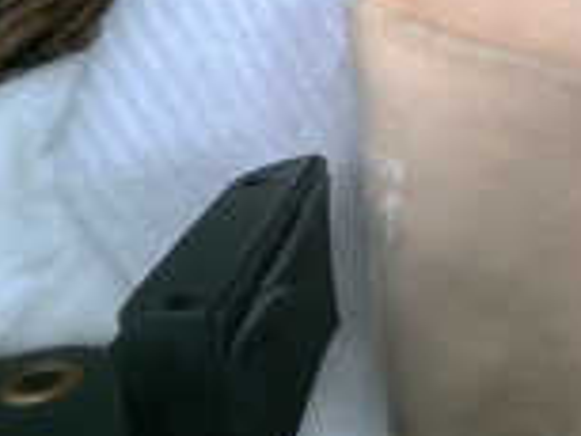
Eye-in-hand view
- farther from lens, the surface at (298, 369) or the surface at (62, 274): the surface at (62, 274)
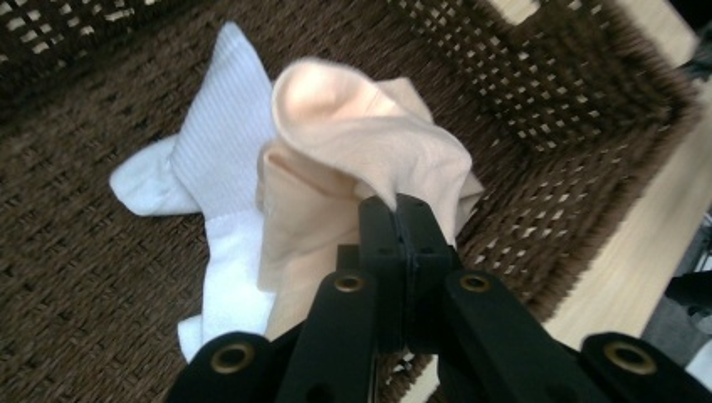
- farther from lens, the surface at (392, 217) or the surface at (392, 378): the surface at (392, 378)
